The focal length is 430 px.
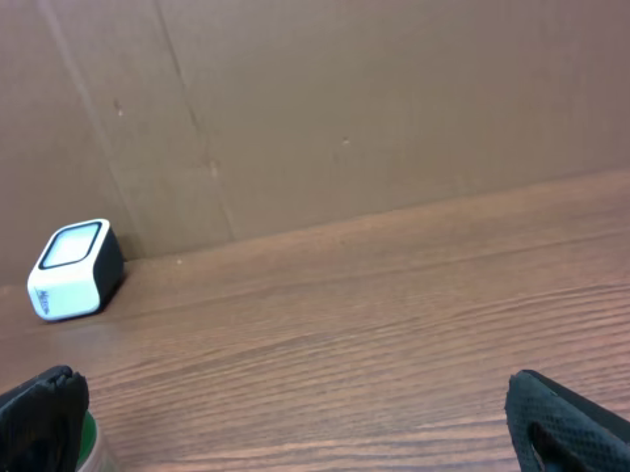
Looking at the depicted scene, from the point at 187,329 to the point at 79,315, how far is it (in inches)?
6.90

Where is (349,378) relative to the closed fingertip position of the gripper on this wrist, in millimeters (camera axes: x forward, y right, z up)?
(258, 31, -83)

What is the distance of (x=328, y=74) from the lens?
1.825 feet

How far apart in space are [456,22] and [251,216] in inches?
14.91

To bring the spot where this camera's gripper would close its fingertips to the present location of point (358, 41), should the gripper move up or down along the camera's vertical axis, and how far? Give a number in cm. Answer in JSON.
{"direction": "up", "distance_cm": 28.2}

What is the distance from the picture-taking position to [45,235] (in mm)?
665

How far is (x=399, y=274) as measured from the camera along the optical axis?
47.7cm

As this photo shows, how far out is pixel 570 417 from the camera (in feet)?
0.250

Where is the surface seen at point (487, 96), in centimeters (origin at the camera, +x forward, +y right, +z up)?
(56.8, 22.9, 18.6)

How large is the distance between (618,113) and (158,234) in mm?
680

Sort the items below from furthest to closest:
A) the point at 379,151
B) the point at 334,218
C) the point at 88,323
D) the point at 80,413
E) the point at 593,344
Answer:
the point at 334,218 > the point at 379,151 > the point at 88,323 > the point at 593,344 > the point at 80,413

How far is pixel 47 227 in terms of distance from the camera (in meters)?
0.659

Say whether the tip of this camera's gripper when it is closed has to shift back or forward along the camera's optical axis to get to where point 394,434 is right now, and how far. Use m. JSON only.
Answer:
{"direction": "forward", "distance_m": 0.201}

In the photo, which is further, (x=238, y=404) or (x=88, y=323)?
(x=88, y=323)

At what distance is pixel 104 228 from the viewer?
1.901 feet

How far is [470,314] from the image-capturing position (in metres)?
0.393

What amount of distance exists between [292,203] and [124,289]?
26.8 centimetres

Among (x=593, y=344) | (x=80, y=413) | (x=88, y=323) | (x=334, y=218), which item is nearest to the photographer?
(x=80, y=413)

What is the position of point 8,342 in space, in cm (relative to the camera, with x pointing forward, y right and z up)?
(52.3, -38.6, -13.5)

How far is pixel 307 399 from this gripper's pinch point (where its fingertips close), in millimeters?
265

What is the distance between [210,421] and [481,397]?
0.209 m

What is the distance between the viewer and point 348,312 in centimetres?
43.4

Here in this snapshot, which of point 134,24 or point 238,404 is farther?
point 134,24

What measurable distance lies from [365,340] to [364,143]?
0.305 metres

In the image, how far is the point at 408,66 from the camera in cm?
55.2

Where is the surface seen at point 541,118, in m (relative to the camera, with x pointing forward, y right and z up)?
(0.581, 0.307, 0.159)
